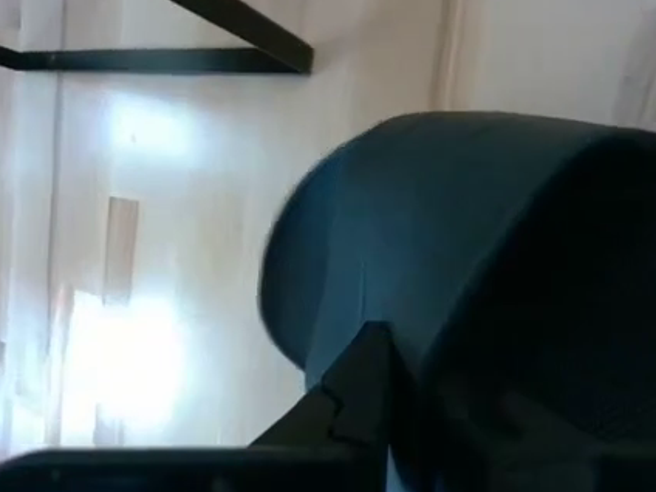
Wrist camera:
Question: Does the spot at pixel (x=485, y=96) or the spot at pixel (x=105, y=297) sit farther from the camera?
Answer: The spot at pixel (x=105, y=297).

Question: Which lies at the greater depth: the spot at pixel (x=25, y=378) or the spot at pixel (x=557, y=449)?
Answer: The spot at pixel (x=25, y=378).

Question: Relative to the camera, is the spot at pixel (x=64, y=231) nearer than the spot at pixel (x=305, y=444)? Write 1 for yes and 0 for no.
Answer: 0

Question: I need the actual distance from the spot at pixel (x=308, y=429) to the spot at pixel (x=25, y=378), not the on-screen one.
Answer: 11.9 in.

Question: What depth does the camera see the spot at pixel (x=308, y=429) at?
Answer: 2.4 in.

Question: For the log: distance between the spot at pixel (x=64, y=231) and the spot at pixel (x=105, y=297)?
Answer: 1.8 in.

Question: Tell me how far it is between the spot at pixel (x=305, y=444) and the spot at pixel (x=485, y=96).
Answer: 5.2 in.

